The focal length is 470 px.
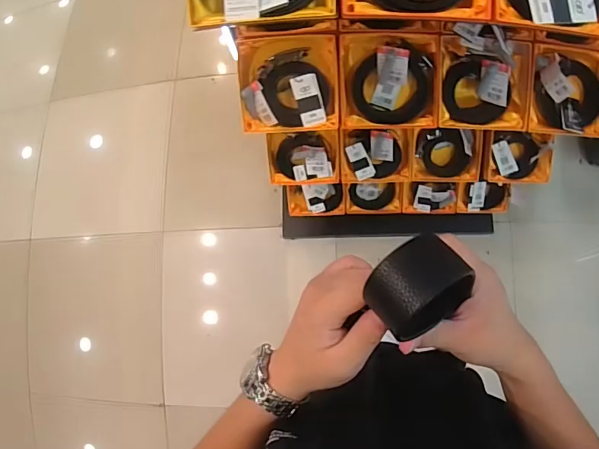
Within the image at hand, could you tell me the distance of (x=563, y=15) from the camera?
1.308ft

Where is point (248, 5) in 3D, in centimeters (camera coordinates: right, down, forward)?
(-5.4, -21.8, 43.1)

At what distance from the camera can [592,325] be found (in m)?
1.40

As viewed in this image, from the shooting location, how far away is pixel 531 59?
24.96 inches

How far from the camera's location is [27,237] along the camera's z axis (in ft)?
5.75

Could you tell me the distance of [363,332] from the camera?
30.7cm

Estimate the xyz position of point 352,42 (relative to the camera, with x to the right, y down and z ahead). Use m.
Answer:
(0.076, -0.277, 0.670)

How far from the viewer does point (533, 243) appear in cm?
145.7

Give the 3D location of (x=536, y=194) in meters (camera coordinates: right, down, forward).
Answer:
(0.825, -0.118, 1.498)

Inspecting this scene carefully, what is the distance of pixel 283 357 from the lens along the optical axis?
351 millimetres

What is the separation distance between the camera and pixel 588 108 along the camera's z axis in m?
0.67

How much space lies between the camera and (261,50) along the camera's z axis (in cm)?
69.3
